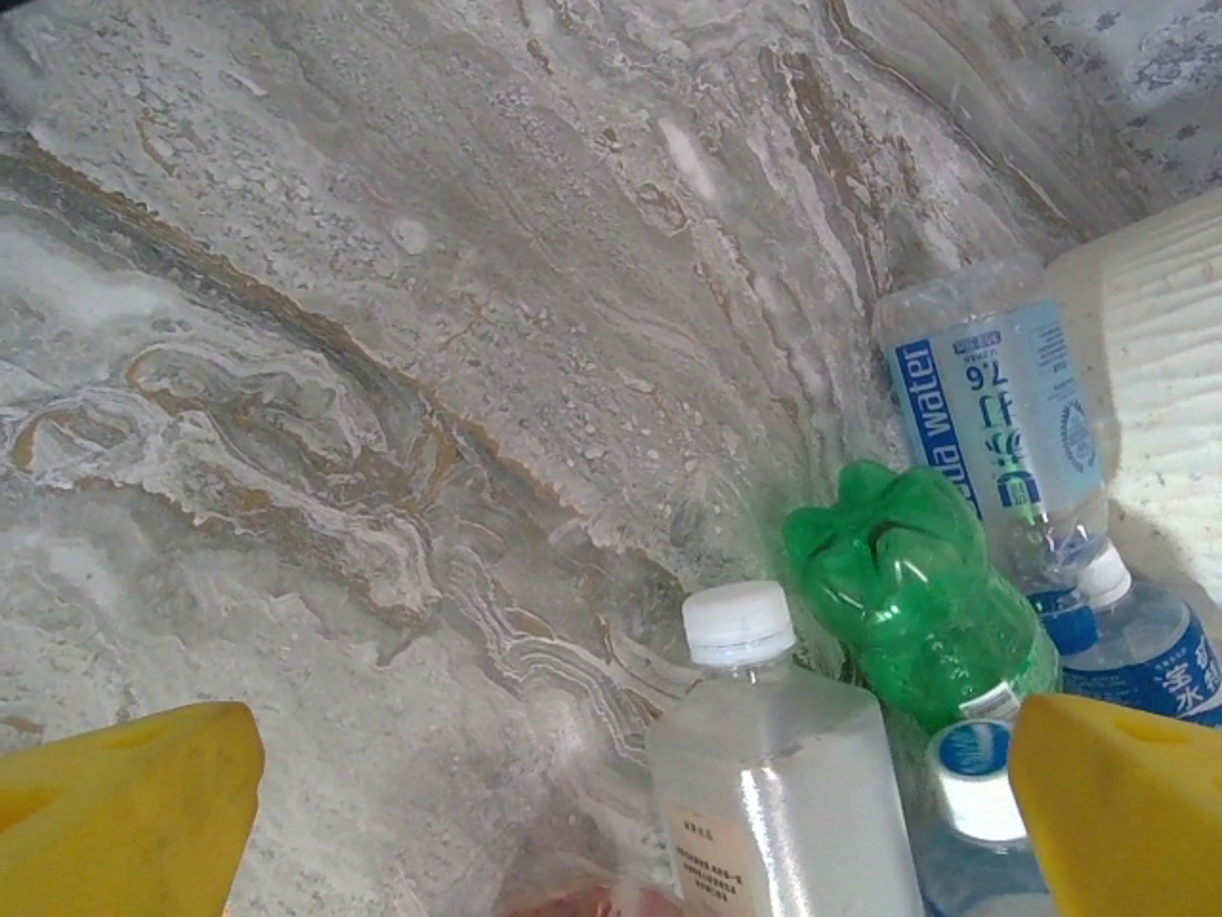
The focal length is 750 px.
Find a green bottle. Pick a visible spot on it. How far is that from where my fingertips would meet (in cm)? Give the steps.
Where the fingertips would meet: pixel (630, 741), depth ≈ 9.3 cm
Green bottle: pixel (917, 593), depth ≈ 22.7 cm
Ahead = object depth - fingertip depth = 22.7 - 9.3 = 13.4 cm
Right of the fingertips ≈ 8.9 cm
Down from the fingertips ≈ 0.6 cm
Total distance = √(ahead² + right² + down²) = √(13.4² + 8.9² + 0.6²) = 16.1 cm
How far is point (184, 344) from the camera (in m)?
0.175
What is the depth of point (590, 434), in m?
0.234
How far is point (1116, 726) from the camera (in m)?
0.078
